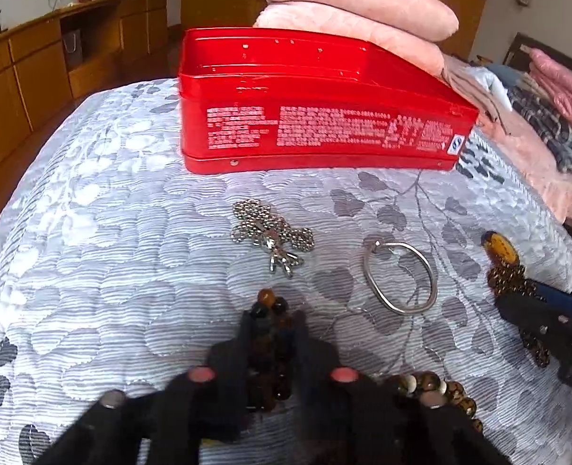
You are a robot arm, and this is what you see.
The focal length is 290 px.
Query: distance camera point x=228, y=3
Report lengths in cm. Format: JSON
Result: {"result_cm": 279}
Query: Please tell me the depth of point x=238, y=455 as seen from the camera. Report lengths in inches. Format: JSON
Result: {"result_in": 3}
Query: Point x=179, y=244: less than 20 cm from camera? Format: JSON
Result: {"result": true}
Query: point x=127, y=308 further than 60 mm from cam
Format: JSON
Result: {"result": true}
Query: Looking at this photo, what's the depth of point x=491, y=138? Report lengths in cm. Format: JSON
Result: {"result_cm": 69}
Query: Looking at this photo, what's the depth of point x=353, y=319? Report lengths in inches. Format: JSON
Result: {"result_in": 5}
